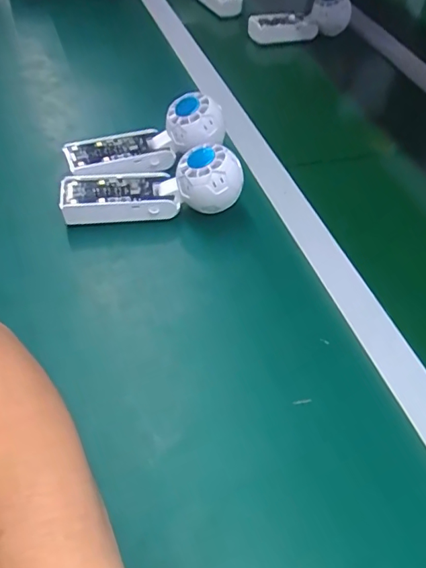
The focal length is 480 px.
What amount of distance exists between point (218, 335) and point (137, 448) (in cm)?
11.0

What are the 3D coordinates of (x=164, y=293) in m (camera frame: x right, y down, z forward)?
(-0.041, 0.009, 0.419)

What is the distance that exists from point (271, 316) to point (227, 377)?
0.242ft

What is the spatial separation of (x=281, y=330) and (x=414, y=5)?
1.600 metres

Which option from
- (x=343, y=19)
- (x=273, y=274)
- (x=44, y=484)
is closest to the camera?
(x=44, y=484)

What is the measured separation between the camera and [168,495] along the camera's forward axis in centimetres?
31.6

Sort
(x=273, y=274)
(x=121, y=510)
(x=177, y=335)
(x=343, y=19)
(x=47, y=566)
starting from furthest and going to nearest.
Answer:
1. (x=343, y=19)
2. (x=273, y=274)
3. (x=177, y=335)
4. (x=121, y=510)
5. (x=47, y=566)

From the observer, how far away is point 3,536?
0.697 feet

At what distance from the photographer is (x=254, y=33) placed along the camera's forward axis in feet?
2.676

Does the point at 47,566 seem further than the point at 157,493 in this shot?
No

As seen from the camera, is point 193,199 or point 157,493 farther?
point 193,199

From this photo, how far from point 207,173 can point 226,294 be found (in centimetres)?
11.3

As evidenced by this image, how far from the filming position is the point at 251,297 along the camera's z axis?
0.424 metres

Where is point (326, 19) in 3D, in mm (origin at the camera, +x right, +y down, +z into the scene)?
(187, -431, 803)

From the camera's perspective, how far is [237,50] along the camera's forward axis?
2.734 ft

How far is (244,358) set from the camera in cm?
37.6

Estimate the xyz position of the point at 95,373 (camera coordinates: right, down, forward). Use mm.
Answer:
(-90, 69, 369)

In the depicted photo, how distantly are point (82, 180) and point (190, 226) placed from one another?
111 mm

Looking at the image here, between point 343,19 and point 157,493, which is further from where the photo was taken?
point 343,19

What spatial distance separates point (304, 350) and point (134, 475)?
0.537 feet

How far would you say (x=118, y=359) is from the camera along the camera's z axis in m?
0.374

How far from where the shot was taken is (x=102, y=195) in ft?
1.535

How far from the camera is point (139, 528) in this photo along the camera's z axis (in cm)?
30.6
